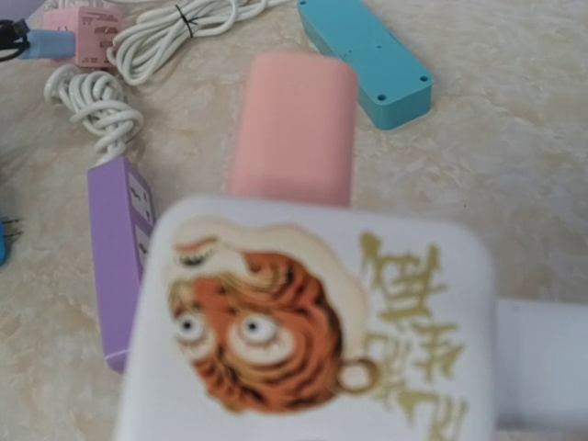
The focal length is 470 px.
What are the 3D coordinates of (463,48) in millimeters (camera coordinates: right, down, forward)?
(150, -149, 377)

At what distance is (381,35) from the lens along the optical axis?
1.185ft

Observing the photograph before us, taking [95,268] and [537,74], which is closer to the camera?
[95,268]

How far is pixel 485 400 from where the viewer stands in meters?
0.062

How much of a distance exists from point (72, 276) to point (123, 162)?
0.339 ft

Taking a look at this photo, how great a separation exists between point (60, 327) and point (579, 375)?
348 millimetres

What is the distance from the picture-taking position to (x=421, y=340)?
6.4 centimetres

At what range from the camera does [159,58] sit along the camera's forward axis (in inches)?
16.79

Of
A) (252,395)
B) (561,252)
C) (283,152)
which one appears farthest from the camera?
(561,252)

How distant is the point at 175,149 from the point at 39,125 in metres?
0.185

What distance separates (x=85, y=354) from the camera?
31.6 cm

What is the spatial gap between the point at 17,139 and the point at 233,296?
49.2cm

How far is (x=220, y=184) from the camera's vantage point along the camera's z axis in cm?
36.3

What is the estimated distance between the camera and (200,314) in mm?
65

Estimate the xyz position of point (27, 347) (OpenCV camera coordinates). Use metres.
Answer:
(-0.204, 0.099, 0.330)

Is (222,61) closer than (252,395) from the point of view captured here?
No

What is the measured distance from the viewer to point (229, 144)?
0.381 metres

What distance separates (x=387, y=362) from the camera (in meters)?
0.063

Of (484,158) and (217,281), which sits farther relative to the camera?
(484,158)

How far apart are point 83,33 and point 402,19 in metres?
0.306

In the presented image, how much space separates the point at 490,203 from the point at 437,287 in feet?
0.867

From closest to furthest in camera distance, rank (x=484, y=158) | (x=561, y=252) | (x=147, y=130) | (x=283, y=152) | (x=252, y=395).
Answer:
(x=252, y=395)
(x=283, y=152)
(x=561, y=252)
(x=484, y=158)
(x=147, y=130)

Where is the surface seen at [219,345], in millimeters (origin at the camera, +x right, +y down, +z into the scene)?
(-10, 17, 64)
